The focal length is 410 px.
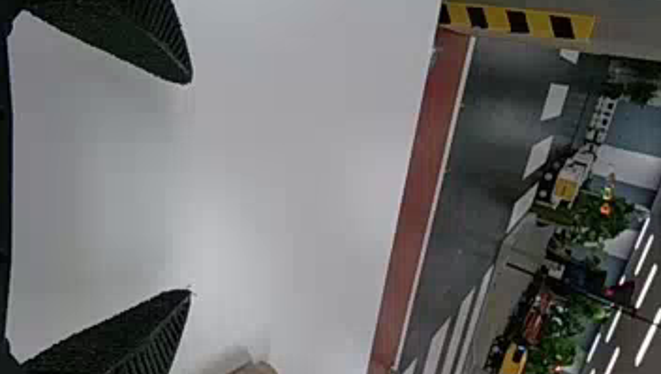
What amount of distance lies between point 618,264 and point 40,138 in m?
12.39

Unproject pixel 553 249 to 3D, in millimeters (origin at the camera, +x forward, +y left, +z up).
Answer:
(9189, -5205, -1451)

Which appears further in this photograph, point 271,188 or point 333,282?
point 333,282

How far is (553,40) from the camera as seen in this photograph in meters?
2.00

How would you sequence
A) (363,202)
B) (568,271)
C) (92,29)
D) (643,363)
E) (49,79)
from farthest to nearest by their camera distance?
1. (568,271)
2. (643,363)
3. (363,202)
4. (49,79)
5. (92,29)

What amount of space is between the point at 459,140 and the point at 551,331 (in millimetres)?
8555

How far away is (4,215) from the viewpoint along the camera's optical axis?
99mm

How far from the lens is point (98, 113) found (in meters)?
0.21

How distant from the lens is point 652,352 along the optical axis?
6257mm

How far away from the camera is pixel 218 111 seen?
271 millimetres

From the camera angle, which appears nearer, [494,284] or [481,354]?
[494,284]

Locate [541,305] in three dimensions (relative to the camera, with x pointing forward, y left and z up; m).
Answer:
(9.792, -5.261, -2.949)

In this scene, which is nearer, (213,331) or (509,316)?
(213,331)

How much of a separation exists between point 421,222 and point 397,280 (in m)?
0.47

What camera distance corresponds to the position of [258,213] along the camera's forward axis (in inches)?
13.11

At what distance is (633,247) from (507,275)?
5.05 metres

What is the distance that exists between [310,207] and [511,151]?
194.26 inches

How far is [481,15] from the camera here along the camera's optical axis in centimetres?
188.4

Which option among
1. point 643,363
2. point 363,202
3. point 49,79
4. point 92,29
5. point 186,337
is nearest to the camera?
point 92,29

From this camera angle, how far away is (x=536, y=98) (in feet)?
16.76

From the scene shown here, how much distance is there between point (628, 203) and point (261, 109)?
10505 mm

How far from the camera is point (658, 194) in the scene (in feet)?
31.73

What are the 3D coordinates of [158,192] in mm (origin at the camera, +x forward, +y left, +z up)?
(255, 105, -3)
